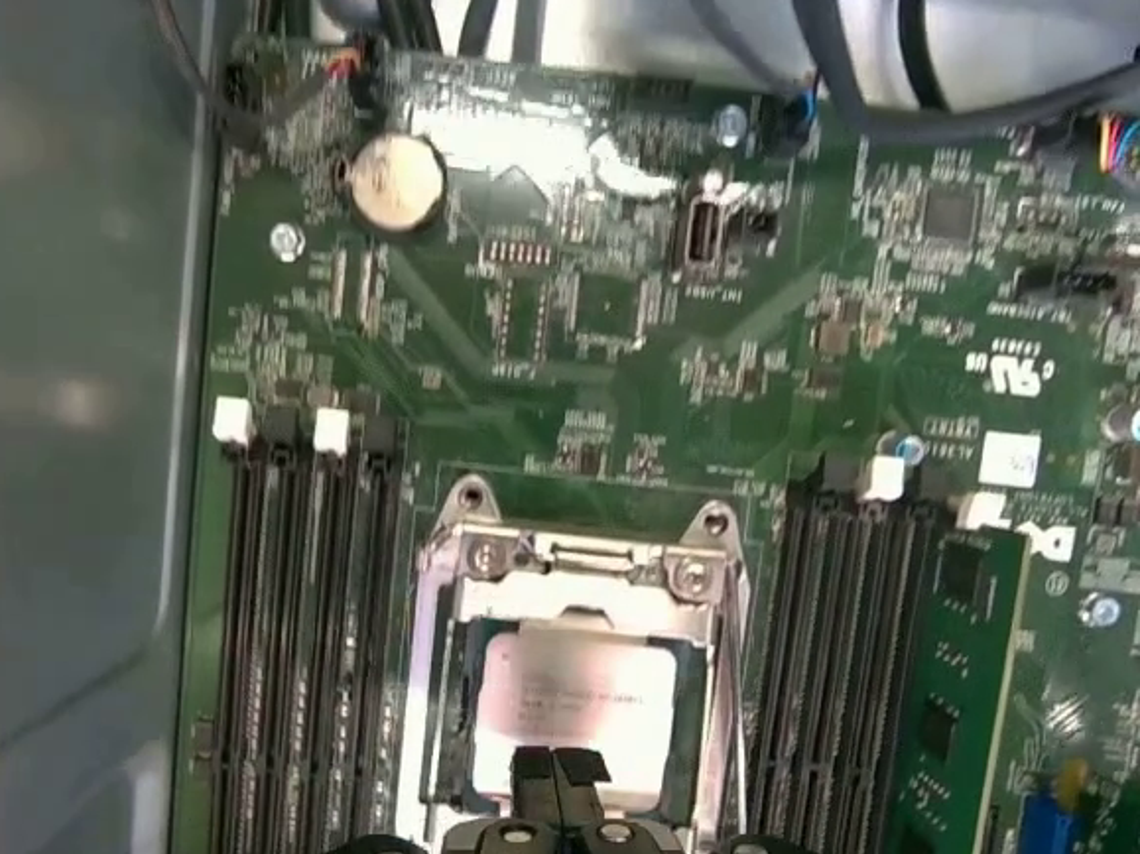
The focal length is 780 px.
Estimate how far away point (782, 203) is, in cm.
17.6
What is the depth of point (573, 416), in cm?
17.9
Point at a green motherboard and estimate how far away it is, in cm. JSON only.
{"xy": [552, 333], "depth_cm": 17.7}
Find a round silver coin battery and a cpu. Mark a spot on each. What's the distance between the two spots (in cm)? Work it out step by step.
Round silver coin battery: pixel (392, 182), depth ≈ 16.8 cm
Cpu: pixel (579, 687), depth ≈ 17.6 cm
Offset across the image ≈ 11.8 cm
Depth offset = 17.6 - 16.8 = 0.8 cm
Straight-line distance = √(offset across the image² + depth offset²) = √(11.8² + 0.8²) = 11.8 cm
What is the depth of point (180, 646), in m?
0.182
